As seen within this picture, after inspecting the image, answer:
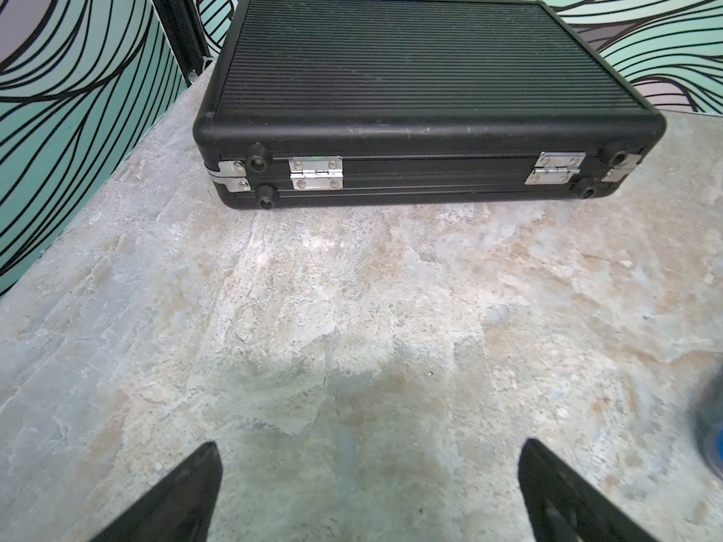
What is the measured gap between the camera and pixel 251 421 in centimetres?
15.4

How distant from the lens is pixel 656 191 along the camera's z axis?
0.812ft

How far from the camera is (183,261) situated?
0.209 meters

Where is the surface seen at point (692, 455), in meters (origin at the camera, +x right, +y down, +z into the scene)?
(0.164, 0.085, 0.144)

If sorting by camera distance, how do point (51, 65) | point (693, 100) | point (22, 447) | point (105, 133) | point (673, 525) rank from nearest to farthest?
point (673, 525) → point (22, 447) → point (51, 65) → point (105, 133) → point (693, 100)

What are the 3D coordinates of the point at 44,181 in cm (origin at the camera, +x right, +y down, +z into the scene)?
(-25.1, -6.7, 25.0)

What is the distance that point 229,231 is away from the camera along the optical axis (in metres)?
0.222

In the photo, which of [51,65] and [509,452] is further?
[51,65]

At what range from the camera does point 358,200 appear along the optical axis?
0.211 metres

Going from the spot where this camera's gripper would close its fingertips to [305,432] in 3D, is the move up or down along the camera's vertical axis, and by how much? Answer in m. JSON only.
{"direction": "down", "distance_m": 0.023}

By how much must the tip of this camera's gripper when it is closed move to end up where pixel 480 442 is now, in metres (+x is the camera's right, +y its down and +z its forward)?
(0.056, 0.027, 0.053)

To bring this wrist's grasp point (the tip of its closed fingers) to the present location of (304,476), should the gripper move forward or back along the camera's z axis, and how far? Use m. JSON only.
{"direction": "forward", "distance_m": 0.046}

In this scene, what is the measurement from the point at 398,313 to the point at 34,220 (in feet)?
0.952

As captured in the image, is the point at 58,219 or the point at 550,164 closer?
the point at 550,164

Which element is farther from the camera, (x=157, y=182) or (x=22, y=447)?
(x=157, y=182)

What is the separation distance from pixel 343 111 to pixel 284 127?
38mm

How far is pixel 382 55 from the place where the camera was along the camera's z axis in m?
0.229

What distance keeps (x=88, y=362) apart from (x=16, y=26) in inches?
9.22

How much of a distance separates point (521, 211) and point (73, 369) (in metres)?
0.304

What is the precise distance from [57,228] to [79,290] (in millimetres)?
109

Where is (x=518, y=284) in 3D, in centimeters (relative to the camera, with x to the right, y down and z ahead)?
(10.4, 0.9, 19.8)

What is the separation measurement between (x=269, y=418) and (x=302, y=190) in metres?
0.127

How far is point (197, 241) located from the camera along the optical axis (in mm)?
218

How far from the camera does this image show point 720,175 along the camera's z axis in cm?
25.9

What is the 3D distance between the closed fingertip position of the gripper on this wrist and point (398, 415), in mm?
65

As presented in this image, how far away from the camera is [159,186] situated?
0.247 metres

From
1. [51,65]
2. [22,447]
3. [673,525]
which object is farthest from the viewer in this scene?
[51,65]
